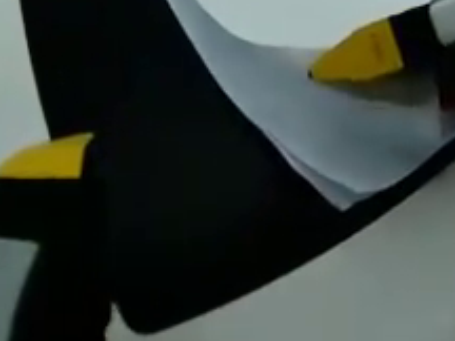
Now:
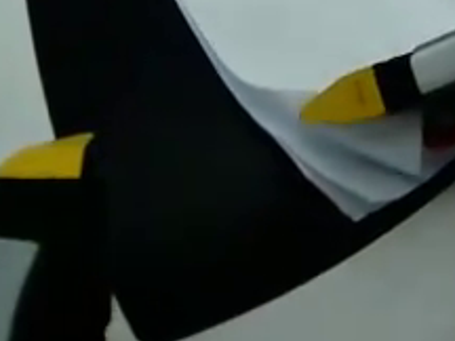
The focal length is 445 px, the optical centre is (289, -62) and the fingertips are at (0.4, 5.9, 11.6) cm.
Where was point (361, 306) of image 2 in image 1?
[352, 293]
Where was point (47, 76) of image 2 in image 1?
[41, 75]
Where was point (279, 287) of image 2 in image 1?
[269, 275]
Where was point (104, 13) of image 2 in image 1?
[96, 12]
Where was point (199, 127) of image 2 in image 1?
[190, 122]
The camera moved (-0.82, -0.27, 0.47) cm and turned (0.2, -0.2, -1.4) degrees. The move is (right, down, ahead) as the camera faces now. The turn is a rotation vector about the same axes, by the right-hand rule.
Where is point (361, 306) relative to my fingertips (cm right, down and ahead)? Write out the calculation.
In image 1: (352, 293)
Lens distortion: too large to triangulate
Estimated depth: about 15.9 cm
Right of the camera: about 3.5 cm
Down from the camera: about 17.9 cm
From the fingertips = (right, down, depth) - fingertips = (3.5, 17.9, 15.9) - (0.4, 5.9, 11.6) = (3.1, 12.0, 4.3) cm
Between the fingers? no
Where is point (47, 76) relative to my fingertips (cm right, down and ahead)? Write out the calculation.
In image 1: (41, 75)
Lens distortion: too large to triangulate
Estimated depth: about 24.4 cm
Right of the camera: about -15.4 cm
Down from the camera: about 8.8 cm
From the fingertips = (right, down, depth) - fingertips = (-15.4, 8.8, 24.4) - (0.4, 5.9, 11.6) = (-15.8, 2.9, 12.8) cm
Between the fingers? no
